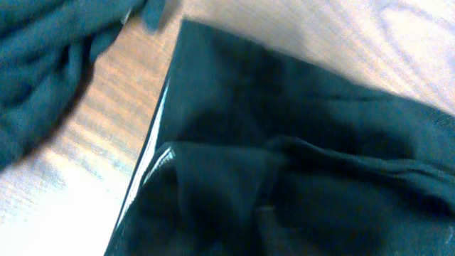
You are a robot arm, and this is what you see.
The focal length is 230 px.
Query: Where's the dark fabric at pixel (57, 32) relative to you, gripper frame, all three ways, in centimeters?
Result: left 8.8 cm, up 6.5 cm and forward 5.7 cm
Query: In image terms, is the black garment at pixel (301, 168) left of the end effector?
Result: nope
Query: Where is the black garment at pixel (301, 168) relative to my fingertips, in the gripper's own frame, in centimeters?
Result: right 5.3 cm, down 2.7 cm and forward 6.7 cm
